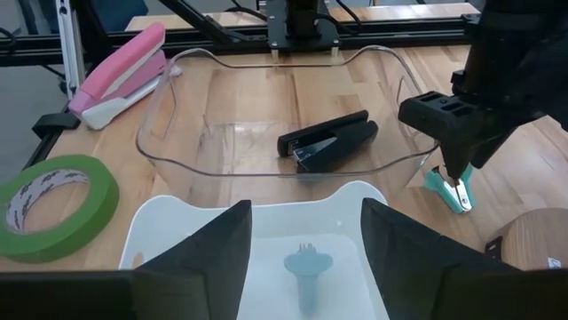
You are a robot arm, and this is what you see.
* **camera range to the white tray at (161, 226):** 0.236 meters
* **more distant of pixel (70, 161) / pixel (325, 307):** pixel (70, 161)
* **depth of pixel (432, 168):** 0.328 meters
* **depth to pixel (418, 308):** 0.070 meters
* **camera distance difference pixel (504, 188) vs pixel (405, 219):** 0.237 meters
